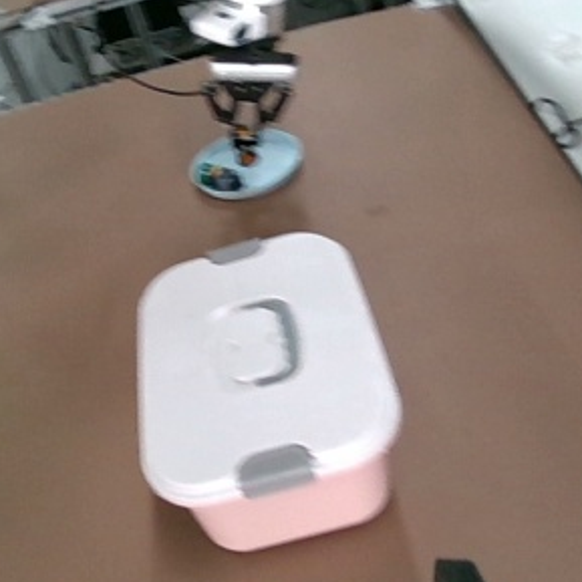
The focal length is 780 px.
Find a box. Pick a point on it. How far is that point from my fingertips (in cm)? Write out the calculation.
Where the fingertips would meet: pixel (211, 575), depth ≈ 16.4 cm
Box: pixel (268, 403), depth ≈ 72.0 cm
Forward = object depth − fingertip depth = 72.0 − 16.4 = 55.6 cm
Right of the fingertips ≈ 1.6 cm
Down from the fingertips ≈ 4.4 cm
Total distance = √(forward² + right² + down²) = √(55.6² + 1.6² + 4.4²) = 55.8 cm
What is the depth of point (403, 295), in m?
1.009
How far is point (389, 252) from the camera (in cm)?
107.7
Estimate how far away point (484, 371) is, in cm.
88.6
